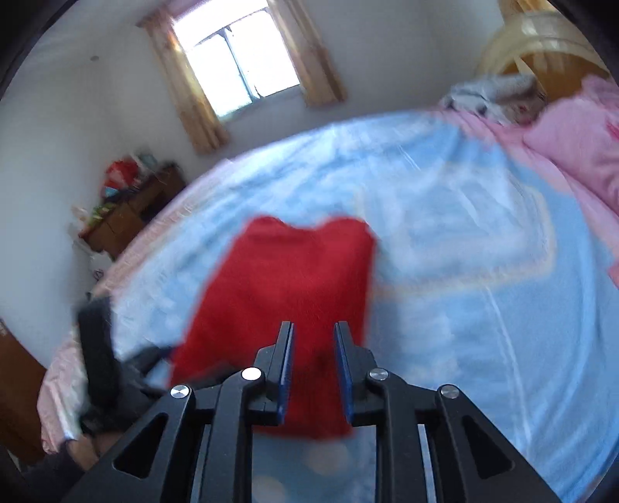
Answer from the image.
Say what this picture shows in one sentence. The picture shows a gripper held over a bed where a red cloth is spread out, in a room with a bright window.
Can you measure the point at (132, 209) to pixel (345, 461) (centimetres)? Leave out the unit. 228.3
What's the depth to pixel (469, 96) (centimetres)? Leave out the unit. 68.2
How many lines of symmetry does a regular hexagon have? A regular hexagon has six lines of symmetry.
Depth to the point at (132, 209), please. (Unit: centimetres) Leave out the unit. 163.0
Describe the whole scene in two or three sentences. A bedroom is seen from a tilted camera, with a large bed covered in a light blue and pink sheet and a red piece of cloth lying on it. Black gripper jaws reach in from the bottom, and another dark device is at the lower left. Behind the bed are pale walls, a bright window with tan curtains, and a brown piece of furniture with items on top.
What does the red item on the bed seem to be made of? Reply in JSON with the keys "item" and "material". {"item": "red item on the bed", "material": "fabric"}
